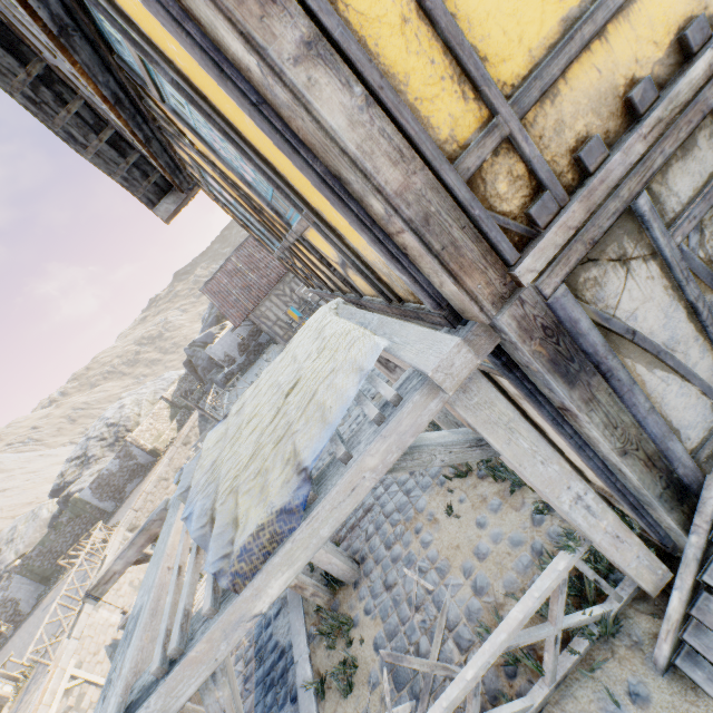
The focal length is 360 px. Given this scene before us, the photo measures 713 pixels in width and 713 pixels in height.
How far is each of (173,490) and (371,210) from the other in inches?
1222

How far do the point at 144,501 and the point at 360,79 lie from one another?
99.4ft

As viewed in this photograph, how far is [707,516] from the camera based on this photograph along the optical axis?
7.98 ft

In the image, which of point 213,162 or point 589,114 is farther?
point 213,162

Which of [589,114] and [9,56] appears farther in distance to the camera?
[9,56]

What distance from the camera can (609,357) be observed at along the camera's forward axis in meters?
2.05

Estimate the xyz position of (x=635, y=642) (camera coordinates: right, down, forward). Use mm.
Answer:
(2241, 2295, 2863)

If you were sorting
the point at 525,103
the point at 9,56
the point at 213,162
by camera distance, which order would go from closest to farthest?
the point at 525,103 < the point at 213,162 < the point at 9,56

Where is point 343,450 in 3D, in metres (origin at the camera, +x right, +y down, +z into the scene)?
(-0.07, 0.52, 1.97)

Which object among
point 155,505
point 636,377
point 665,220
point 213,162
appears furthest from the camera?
point 155,505

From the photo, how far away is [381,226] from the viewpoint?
1823mm

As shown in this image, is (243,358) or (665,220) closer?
(665,220)

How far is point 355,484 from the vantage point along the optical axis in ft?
6.44

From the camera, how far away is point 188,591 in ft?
7.46

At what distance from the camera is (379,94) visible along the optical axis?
146 cm

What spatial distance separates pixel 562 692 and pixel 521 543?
1.26 meters

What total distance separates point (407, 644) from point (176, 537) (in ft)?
9.80

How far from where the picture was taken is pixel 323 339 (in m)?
3.55

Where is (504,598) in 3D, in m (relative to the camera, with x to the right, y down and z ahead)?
(1.56, 2.57, 3.78)

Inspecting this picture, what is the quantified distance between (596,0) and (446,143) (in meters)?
1.00

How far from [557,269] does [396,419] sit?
1137 millimetres

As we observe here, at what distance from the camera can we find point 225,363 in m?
28.0

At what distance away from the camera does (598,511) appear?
2.55m
